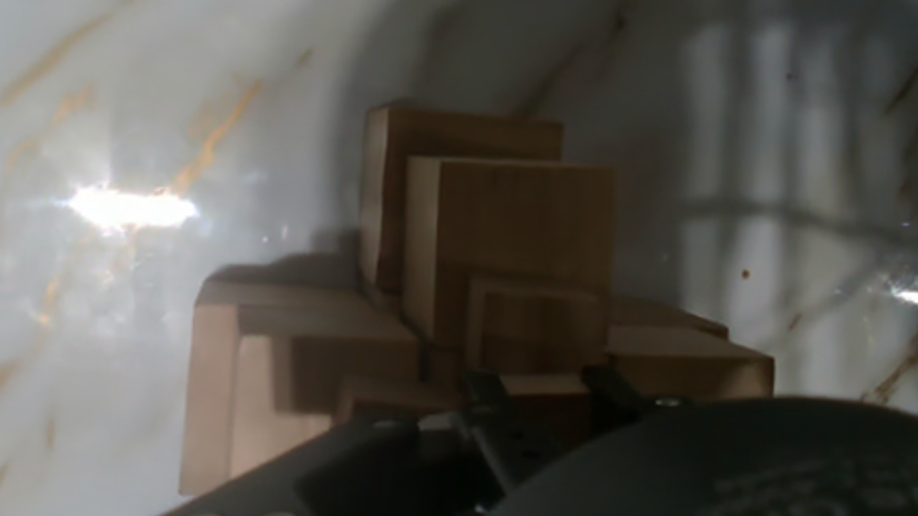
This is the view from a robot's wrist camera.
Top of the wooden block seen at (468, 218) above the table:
111 millimeters
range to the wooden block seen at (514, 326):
226 millimeters
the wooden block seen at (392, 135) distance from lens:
287 millimeters
